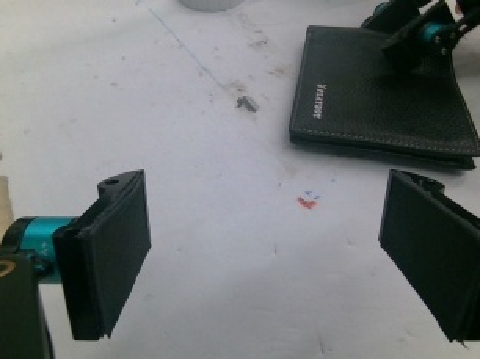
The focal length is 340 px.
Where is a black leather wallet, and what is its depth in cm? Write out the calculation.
Pixel: (367, 107)
Edges: (298, 81), (467, 106)
Size in pixels = √((467 - 298)² + (106 - 81)²) = 171 px
True size ≈ 9.7 cm
Depth = focal length · true size / size in pixels = 340 · 9.7 / 171 = 19.3 cm
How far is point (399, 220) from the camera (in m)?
0.097
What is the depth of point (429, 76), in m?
0.211
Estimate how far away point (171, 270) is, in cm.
14.9
